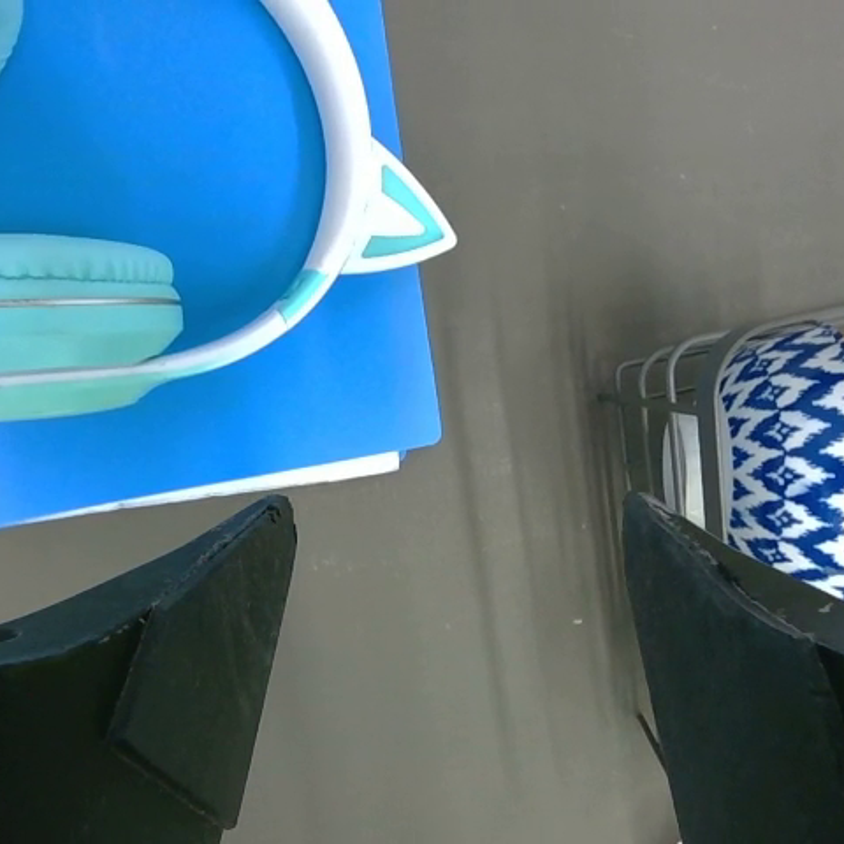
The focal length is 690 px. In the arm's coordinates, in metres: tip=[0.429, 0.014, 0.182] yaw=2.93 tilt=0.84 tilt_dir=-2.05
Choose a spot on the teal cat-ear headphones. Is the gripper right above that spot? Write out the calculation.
Teal cat-ear headphones: pixel (13, 326)
Going straight down, the gripper lands at: (359, 446)
Gap right in the image ≈ -0.108 m
Gap up in the image ≈ 0.044 m
Image right, in the arm's axes = (cos(yaw), sin(yaw)) = (cos(2.93), sin(2.93)) = (-0.978, 0.210)
Image up, in the arm's axes = (-sin(yaw), cos(yaw)) = (-0.210, -0.978)
Move = gap right × image right + gap up × image up = -0.108 × (-0.978, 0.210) + 0.044 × (-0.210, -0.978) = (0.096, -0.066) m
Goal = tip + move = (0.429, 0.014) + (0.096, -0.066) = (0.525, -0.052) m
Length of the move = √(0.096² + (-0.066)²) = 0.116 m
Lined up (within 0.02 m)? 0.116 ≥ 0.02, so no
